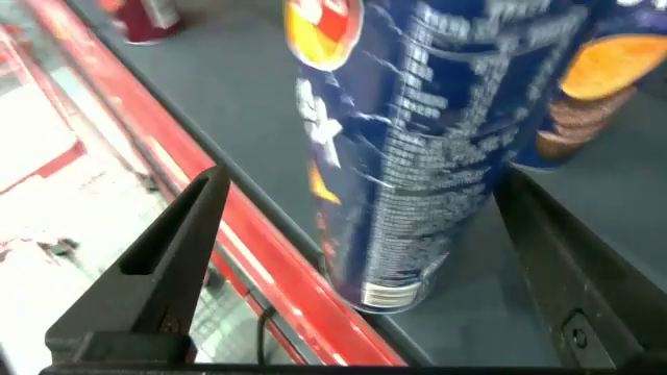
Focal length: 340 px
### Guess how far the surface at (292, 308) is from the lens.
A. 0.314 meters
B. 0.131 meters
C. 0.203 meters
C. 0.203 meters

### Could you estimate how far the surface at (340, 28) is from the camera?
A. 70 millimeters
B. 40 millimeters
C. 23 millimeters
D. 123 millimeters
A. 70 millimeters

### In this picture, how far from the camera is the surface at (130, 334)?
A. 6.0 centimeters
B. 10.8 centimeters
A. 6.0 centimeters

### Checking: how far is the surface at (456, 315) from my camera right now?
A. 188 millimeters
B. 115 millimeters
A. 188 millimeters

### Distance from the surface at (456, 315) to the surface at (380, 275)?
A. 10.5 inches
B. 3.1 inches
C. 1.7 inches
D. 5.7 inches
B. 3.1 inches

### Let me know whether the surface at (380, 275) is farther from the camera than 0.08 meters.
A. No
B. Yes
B. Yes

